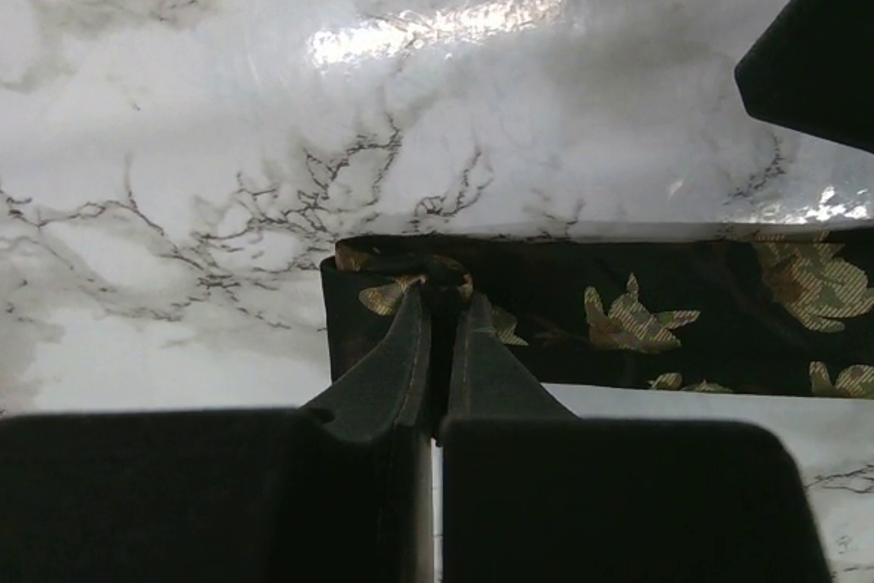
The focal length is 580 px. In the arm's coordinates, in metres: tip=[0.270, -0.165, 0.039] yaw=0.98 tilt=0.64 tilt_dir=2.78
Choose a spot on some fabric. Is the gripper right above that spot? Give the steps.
Fabric: at (834, 316)
Going straight down, the gripper lands at: (466, 281)
Gap right in the image ≈ 0.099 m
Gap up in the image ≈ -0.004 m
Image right, in the arm's axes = (cos(yaw), sin(yaw)) = (cos(0.98), sin(0.98)) = (0.557, 0.830)
Image up, in the arm's axes = (-sin(yaw), cos(yaw)) = (-0.830, 0.557)
Move = gap right * image right + gap up * image up = 0.099 * (0.557, 0.830) + (-0.004) * (-0.830, 0.557) = (0.058, 0.080) m
Goal = tip + move = (0.270, -0.165) + (0.058, 0.080) = (0.328, -0.085) m
Distance to move = sqrt(0.058^2 + 0.080^2) = 0.099 m
Lined up (within 0.02 m)? 0.099 >= 0.02, so no
